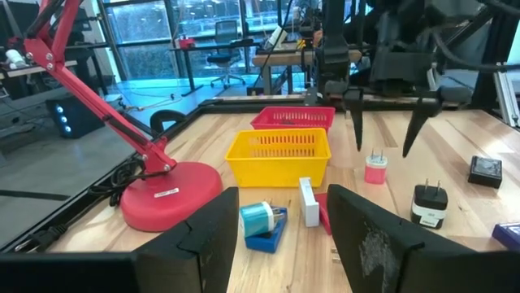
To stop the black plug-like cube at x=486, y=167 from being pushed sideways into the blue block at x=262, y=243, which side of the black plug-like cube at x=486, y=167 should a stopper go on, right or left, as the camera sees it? left
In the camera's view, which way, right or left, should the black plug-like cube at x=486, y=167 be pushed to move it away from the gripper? right
